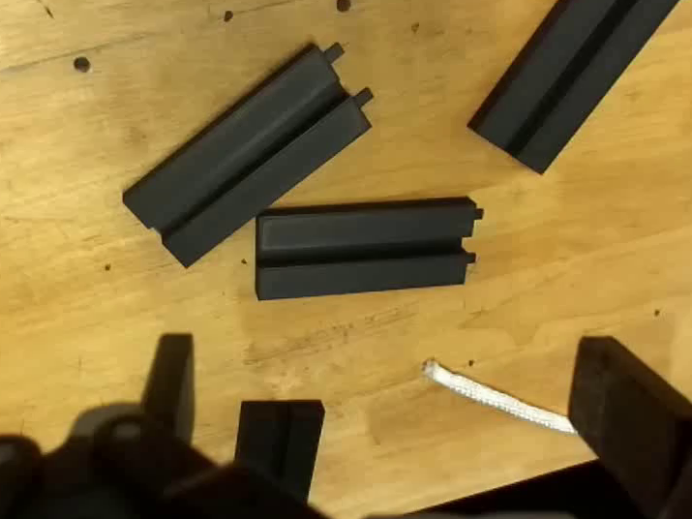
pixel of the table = x=17, y=307
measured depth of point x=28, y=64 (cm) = 39
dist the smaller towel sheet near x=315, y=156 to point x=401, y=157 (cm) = not in frame
